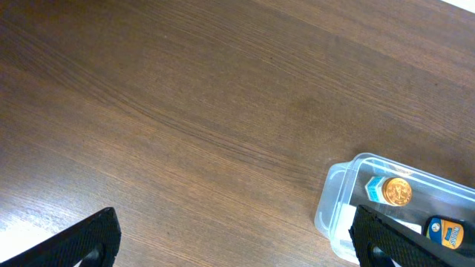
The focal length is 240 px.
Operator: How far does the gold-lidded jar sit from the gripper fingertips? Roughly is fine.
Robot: 336 millimetres.
